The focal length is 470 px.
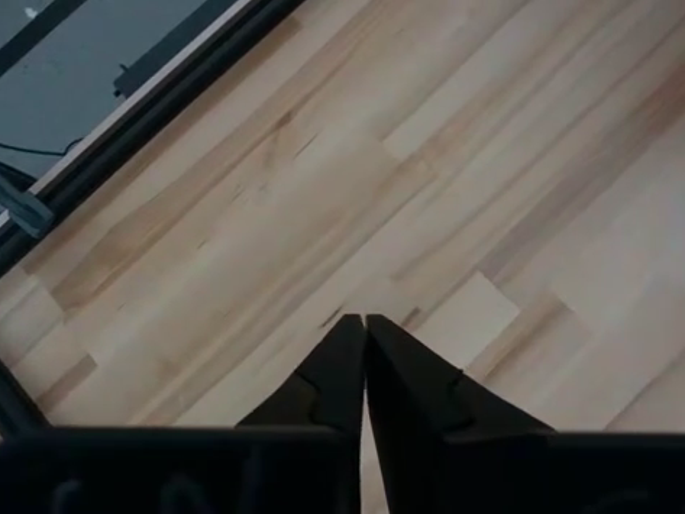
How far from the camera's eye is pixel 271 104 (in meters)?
0.372

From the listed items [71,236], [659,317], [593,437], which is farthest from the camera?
[71,236]

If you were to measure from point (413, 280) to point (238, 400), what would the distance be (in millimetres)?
154

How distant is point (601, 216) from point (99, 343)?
1.262 ft

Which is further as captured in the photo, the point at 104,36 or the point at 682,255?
the point at 104,36

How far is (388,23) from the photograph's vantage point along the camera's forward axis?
379 mm

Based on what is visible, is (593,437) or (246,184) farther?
(246,184)

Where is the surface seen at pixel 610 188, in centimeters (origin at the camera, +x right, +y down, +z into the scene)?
(19.7, -5.0, 35.0)

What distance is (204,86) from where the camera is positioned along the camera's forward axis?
0.373 metres

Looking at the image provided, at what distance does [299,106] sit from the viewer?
37.1 cm

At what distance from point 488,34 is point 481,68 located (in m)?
0.031

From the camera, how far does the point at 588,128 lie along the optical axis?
35.8cm

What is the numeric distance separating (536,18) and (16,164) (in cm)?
141.3

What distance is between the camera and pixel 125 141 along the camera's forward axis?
0.360m

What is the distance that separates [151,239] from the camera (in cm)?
35.8

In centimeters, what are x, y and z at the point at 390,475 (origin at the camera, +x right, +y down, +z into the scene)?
(0.8, 3.8, 8.2)

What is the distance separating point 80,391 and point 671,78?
1.653ft

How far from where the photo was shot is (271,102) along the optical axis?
0.373 meters

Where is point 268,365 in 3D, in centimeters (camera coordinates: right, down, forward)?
(-5.4, 7.9, 33.9)

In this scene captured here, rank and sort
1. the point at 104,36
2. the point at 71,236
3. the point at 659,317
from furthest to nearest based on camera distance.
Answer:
the point at 104,36 > the point at 71,236 > the point at 659,317

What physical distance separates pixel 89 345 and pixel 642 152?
0.439 meters

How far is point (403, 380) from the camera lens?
7.3 cm

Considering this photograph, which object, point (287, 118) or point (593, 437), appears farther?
point (287, 118)
